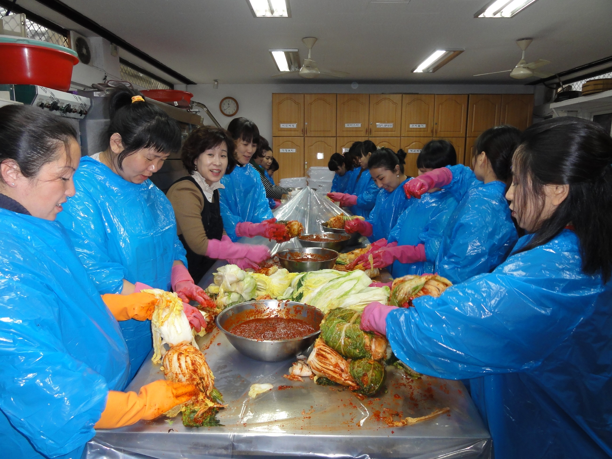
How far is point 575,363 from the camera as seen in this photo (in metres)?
1.07

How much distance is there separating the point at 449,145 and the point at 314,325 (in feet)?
7.37

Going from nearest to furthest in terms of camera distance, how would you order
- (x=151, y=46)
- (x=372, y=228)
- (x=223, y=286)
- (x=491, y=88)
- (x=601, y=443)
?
(x=601, y=443), (x=223, y=286), (x=372, y=228), (x=151, y=46), (x=491, y=88)

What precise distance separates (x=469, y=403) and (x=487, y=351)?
0.29 m

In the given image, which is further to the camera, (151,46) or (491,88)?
(491,88)

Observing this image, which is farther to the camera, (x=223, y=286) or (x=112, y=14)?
(x=112, y=14)

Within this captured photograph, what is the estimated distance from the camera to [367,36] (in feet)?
18.2

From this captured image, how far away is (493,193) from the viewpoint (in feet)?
5.81

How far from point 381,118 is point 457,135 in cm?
190

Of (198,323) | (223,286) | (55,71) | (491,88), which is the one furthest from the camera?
(491,88)

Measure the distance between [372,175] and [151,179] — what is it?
2.77 metres

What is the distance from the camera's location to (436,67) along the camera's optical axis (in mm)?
7387

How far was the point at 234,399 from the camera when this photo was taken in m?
1.20

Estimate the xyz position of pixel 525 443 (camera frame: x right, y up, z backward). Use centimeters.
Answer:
(73, -71, -122)

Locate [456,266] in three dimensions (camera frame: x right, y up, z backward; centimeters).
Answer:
(74, -18, -181)

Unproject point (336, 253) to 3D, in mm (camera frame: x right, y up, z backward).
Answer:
(209, -168, -2527)

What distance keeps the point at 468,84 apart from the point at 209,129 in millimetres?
8547

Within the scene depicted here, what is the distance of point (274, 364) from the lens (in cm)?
140

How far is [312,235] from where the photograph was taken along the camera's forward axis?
3.14 m

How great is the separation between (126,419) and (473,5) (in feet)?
17.5

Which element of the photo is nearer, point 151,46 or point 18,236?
point 18,236

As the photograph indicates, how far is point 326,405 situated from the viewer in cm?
118

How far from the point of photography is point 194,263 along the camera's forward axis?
9.21 feet
